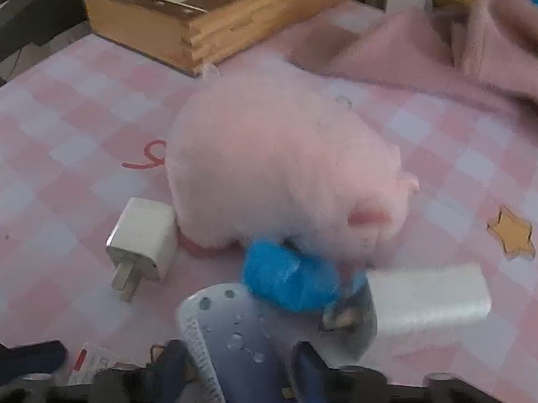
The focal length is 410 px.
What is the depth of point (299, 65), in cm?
27.8
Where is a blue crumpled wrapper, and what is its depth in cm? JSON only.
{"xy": [284, 276], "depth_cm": 15.8}
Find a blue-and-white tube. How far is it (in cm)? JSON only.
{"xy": [246, 372], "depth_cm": 12.0}
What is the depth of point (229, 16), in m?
0.26
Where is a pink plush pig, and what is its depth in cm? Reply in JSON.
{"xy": [284, 169], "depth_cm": 15.3}
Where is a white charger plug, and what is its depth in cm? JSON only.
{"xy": [142, 246], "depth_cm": 17.4}
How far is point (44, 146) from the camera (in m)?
0.25
